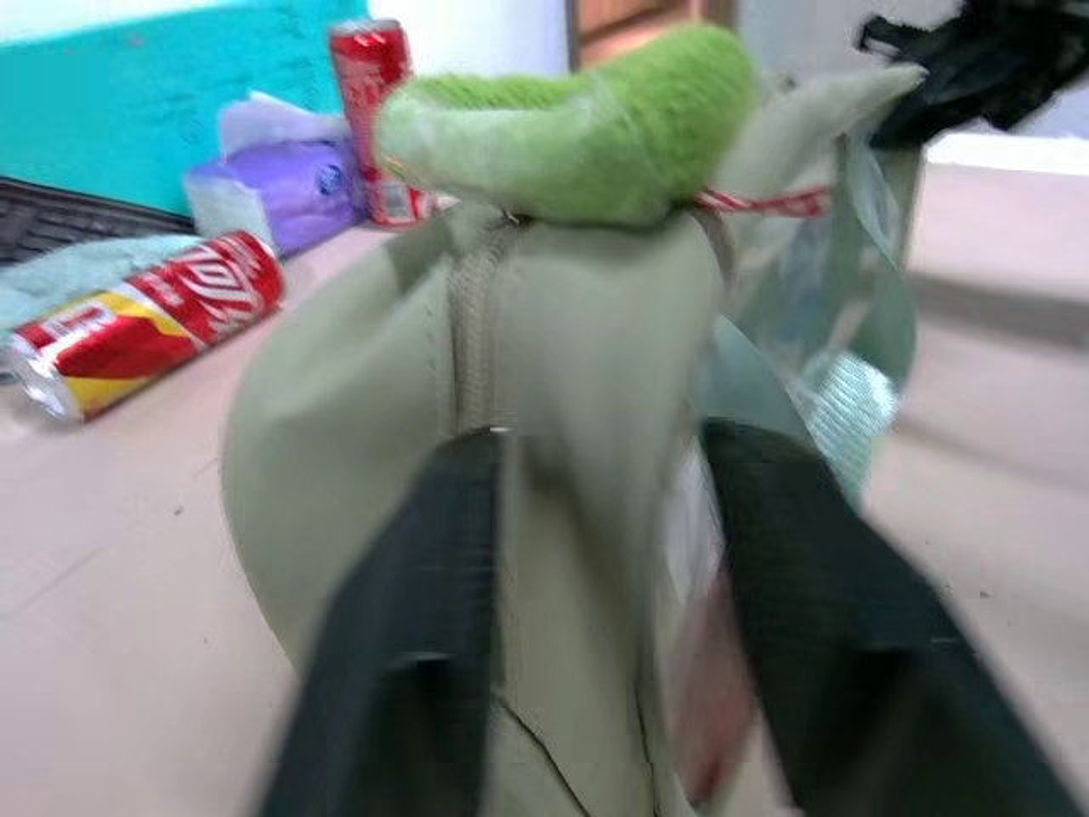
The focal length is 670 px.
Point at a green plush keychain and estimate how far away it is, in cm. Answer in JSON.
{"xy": [615, 143], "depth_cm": 10.1}
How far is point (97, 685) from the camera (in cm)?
22.7
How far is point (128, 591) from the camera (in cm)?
25.8
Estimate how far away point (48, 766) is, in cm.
20.5
